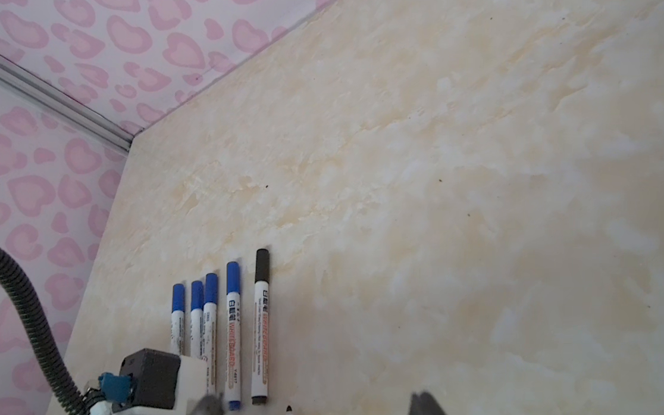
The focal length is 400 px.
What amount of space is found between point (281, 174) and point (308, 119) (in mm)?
70

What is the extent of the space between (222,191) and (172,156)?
190 millimetres

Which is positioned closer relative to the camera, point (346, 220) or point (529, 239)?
point (529, 239)

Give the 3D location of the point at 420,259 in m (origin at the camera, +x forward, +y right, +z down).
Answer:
(0.319, 0.068, 0.037)

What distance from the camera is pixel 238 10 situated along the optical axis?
23.61 inches

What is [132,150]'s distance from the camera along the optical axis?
78.2cm

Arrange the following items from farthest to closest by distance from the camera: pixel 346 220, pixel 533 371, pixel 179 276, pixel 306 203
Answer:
pixel 179 276 → pixel 306 203 → pixel 346 220 → pixel 533 371

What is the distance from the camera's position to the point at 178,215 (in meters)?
0.573

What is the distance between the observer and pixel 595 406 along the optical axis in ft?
0.744

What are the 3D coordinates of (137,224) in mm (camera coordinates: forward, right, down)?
(642, -321, 25)

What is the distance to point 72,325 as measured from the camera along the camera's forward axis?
28.18 inches

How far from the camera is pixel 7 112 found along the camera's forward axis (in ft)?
2.284

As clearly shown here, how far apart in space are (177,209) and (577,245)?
1.643 feet

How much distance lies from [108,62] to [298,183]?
0.494 metres

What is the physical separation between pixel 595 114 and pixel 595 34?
6.5 cm

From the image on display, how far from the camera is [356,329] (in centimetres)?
33.0

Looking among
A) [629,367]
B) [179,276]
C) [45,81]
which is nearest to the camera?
[629,367]

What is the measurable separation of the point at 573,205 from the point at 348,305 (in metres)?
0.179

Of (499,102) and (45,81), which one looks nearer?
(499,102)

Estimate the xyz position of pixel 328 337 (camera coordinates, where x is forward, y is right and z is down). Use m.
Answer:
(0.343, -0.004, 0.102)

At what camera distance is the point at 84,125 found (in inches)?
31.01

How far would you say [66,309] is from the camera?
714 millimetres

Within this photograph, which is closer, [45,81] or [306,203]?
[306,203]
